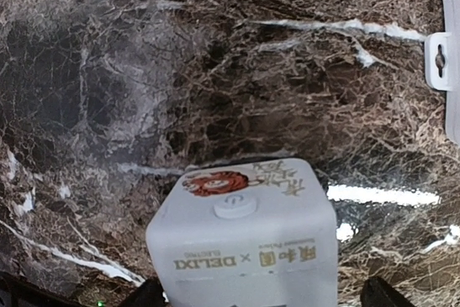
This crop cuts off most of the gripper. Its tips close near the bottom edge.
- I'm the arm. In my wrist camera, how far is the white cube adapter near (242, 242) above or below where I'm pointing in m? No need to be exact.
= 0.03 up
